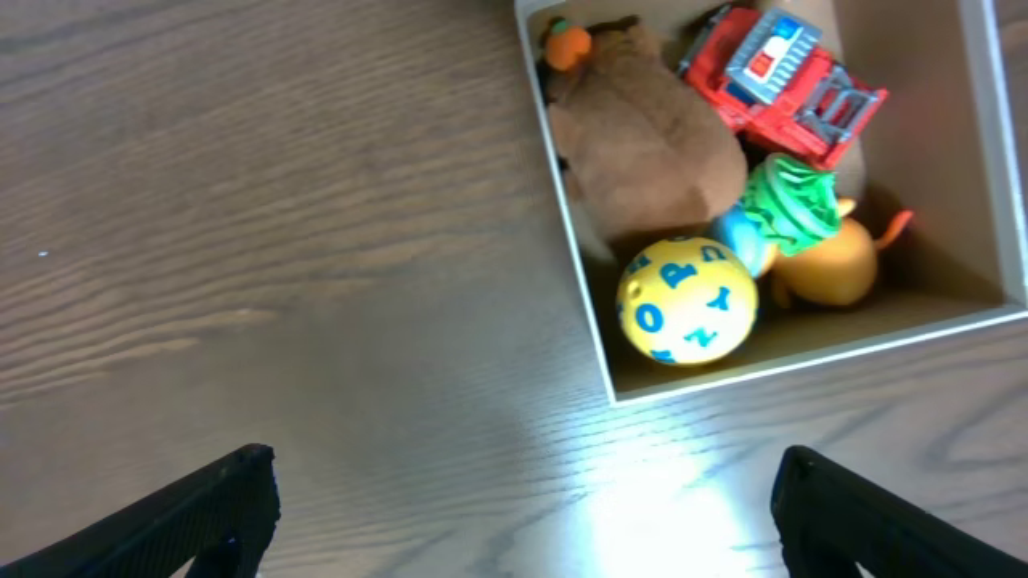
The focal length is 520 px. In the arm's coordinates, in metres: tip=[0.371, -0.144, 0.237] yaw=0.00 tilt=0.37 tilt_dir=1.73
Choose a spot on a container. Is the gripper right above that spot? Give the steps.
Container: at (929, 162)
Going straight down, the gripper lands at: (540, 307)
Error right in the picture ≈ 0.193 m
Error up in the picture ≈ 0.084 m
Picture right, in the arm's axes = (cos(yaw), sin(yaw)) = (cos(0.00), sin(0.00)) = (1.000, 0.000)
Picture up, in the arm's axes = (-sin(yaw), cos(yaw)) = (0.000, 1.000)
Move = error right × picture right + error up × picture up = 0.193 × (1.000, 0.000) + 0.084 × (0.000, 1.000) = (0.193, 0.084) m
Goal = tip + move = (0.371, -0.144) + (0.193, 0.084) = (0.564, -0.060) m
Distance to move = √(0.193² + 0.084²) = 0.210 m
Lined up (within 0.02 m)? 0.210 ≥ 0.02, so no
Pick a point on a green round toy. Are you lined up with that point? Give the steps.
Green round toy: at (791, 190)
Going straight down, the gripper lands at: (540, 307)
Error right in the picture ≈ 0.119 m
Error up in the picture ≈ 0.068 m
Picture right, in the arm's axes = (cos(yaw), sin(yaw)) = (cos(0.00), sin(0.00)) = (1.000, 0.000)
Picture up, in the arm's axes = (-sin(yaw), cos(yaw)) = (0.000, 1.000)
Move = error right × picture right + error up × picture up = 0.119 × (1.000, 0.000) + 0.068 × (0.000, 1.000) = (0.119, 0.068) m
Goal = tip + move = (0.371, -0.144) + (0.119, 0.068) = (0.490, -0.076) m
Distance to move = √(0.119² + 0.068²) = 0.137 m
Lined up (within 0.02 m)? 0.137 ≥ 0.02, so no
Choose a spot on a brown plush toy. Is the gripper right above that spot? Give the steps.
Brown plush toy: at (648, 145)
Going straight down, the gripper lands at: (540, 307)
Error right in the picture ≈ 0.049 m
Error up in the picture ≈ 0.086 m
Picture right, in the arm's axes = (cos(yaw), sin(yaw)) = (cos(0.00), sin(0.00)) = (1.000, 0.000)
Picture up, in the arm's axes = (-sin(yaw), cos(yaw)) = (0.000, 1.000)
Move = error right × picture right + error up × picture up = 0.049 × (1.000, 0.000) + 0.086 × (0.000, 1.000) = (0.049, 0.086) m
Goal = tip + move = (0.371, -0.144) + (0.049, 0.086) = (0.420, -0.058) m
Distance to move = √(0.049² + 0.086²) = 0.099 m
Lined up (within 0.02 m)? 0.099 ≥ 0.02, so no
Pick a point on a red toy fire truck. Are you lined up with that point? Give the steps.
Red toy fire truck: at (783, 93)
Going straight down, the gripper lands at: (540, 307)
Error right in the picture ≈ 0.117 m
Error up in the picture ≈ 0.115 m
Picture right, in the arm's axes = (cos(yaw), sin(yaw)) = (cos(0.00), sin(0.00)) = (1.000, 0.000)
Picture up, in the arm's axes = (-sin(yaw), cos(yaw)) = (0.000, 1.000)
Move = error right × picture right + error up × picture up = 0.117 × (1.000, 0.000) + 0.115 × (0.000, 1.000) = (0.117, 0.115) m
Goal = tip + move = (0.371, -0.144) + (0.117, 0.115) = (0.488, -0.029) m
Distance to move = √(0.117² + 0.115²) = 0.164 m
Lined up (within 0.02 m)? 0.164 ≥ 0.02, so no
